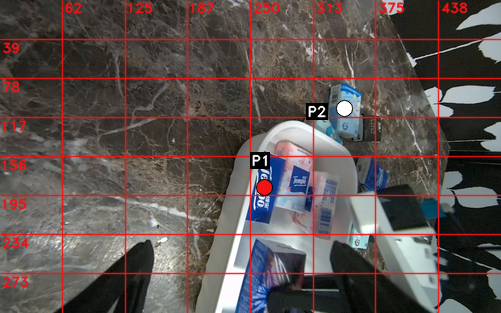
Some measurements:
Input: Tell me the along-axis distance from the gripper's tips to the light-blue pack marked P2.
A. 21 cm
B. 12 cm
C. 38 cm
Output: A.
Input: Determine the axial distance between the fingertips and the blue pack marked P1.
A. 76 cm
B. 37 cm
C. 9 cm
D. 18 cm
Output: C.
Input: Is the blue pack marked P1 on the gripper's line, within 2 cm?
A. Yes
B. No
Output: B.
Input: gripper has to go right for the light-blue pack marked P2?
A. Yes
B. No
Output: A.
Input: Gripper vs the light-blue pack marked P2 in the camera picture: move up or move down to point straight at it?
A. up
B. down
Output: A.
